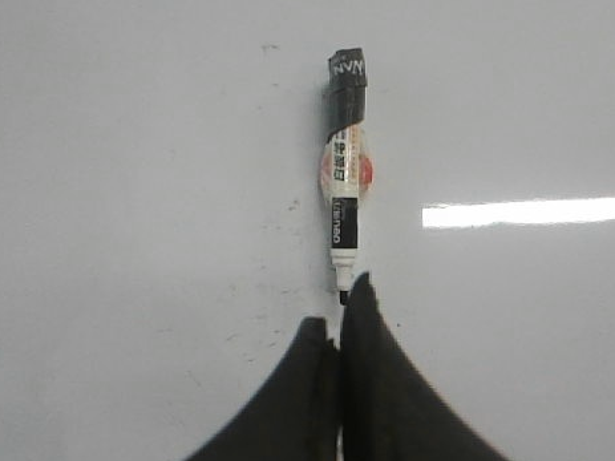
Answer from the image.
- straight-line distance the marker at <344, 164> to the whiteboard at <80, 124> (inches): 6
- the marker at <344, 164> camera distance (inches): 14
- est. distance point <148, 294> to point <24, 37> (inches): 7
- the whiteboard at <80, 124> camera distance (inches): 15
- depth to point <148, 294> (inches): 15
